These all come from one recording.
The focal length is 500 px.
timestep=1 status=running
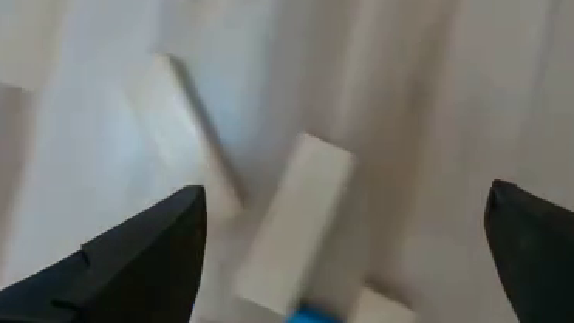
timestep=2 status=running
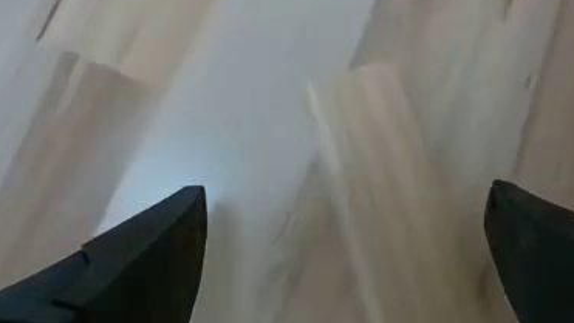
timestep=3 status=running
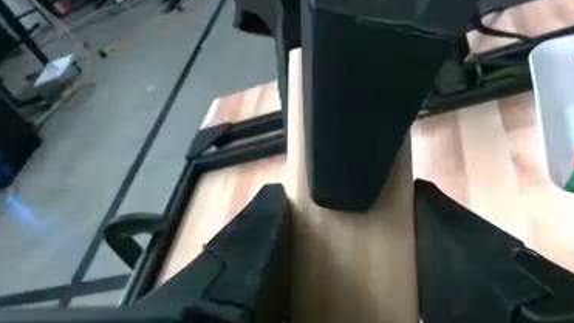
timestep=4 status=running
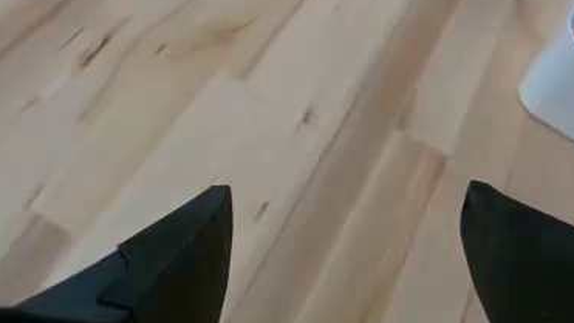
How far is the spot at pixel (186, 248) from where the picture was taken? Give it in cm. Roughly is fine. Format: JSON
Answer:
{"value_cm": 8}
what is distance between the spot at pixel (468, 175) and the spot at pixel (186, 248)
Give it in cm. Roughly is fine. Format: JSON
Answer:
{"value_cm": 31}
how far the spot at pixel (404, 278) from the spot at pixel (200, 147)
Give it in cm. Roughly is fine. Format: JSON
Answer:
{"value_cm": 16}
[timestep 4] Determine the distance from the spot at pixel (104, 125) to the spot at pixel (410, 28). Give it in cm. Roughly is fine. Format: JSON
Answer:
{"value_cm": 25}
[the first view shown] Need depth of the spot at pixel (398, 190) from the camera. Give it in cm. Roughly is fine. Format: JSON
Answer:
{"value_cm": 23}
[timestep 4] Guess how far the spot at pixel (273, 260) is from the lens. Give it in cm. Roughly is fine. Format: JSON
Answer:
{"value_cm": 31}
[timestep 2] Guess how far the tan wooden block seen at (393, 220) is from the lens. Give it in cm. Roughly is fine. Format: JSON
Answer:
{"value_cm": 14}
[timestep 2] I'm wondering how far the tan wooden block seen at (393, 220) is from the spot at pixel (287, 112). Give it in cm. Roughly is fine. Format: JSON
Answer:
{"value_cm": 4}
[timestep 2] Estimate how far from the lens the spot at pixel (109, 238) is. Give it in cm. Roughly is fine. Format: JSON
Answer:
{"value_cm": 8}
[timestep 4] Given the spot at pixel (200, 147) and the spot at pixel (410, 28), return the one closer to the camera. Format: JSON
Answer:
{"value": "spot at pixel (200, 147)"}
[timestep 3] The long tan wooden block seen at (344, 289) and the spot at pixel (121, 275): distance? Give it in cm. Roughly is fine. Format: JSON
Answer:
{"value_cm": 225}
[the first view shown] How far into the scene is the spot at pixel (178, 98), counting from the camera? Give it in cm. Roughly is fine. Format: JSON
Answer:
{"value_cm": 23}
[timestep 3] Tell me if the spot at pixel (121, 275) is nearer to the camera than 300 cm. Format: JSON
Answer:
{"value": true}
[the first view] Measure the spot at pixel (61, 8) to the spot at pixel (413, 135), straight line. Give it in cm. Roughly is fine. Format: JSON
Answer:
{"value_cm": 17}
